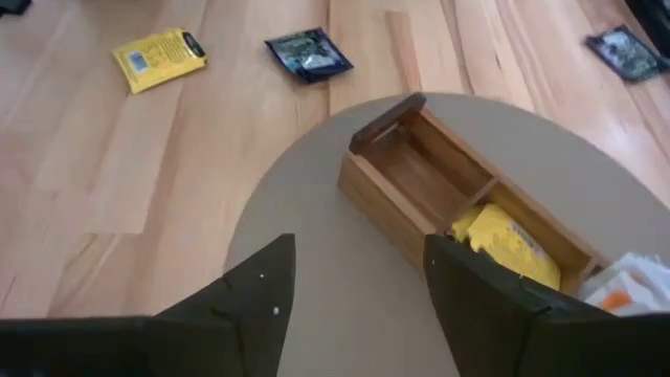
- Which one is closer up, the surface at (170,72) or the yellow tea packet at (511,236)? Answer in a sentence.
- In the comparison between the surface at (170,72) and the yellow tea packet at (511,236), the closer to the camera is the yellow tea packet at (511,236).
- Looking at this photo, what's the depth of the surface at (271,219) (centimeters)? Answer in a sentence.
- The surface at (271,219) has a depth from the camera of 26 centimeters.
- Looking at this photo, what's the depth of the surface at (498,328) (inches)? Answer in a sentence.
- From where the picture was taken, the surface at (498,328) is about 3 inches away.
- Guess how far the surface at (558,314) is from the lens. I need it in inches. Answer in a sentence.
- The camera is separated from the surface at (558,314) by 2 inches.
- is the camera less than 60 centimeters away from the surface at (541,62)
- yes
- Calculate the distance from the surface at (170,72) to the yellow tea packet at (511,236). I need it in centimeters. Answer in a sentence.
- In the real scene, the surface at (170,72) and the yellow tea packet at (511,236) are separated by 32 centimeters, point to point.
